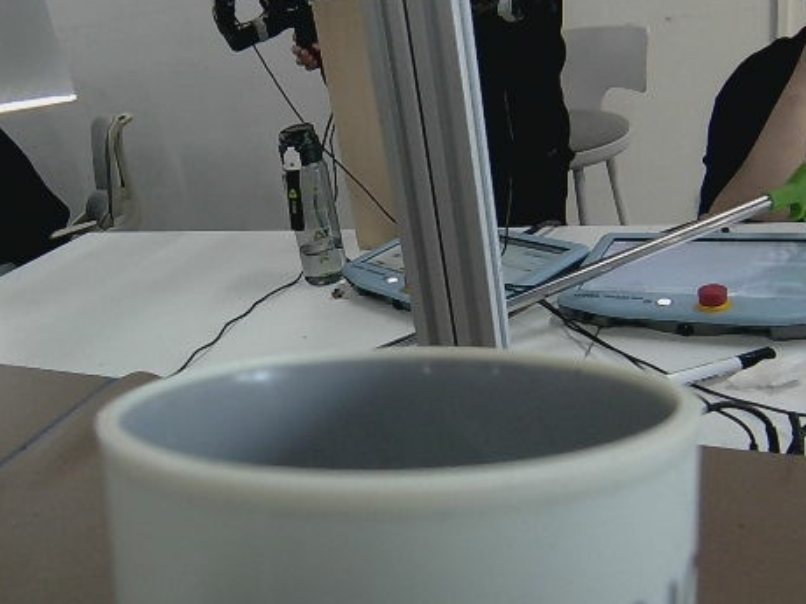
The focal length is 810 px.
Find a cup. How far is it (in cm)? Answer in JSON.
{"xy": [396, 545], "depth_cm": 8.7}
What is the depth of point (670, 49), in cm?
219.4
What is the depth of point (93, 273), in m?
1.533
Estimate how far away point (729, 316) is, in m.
0.848
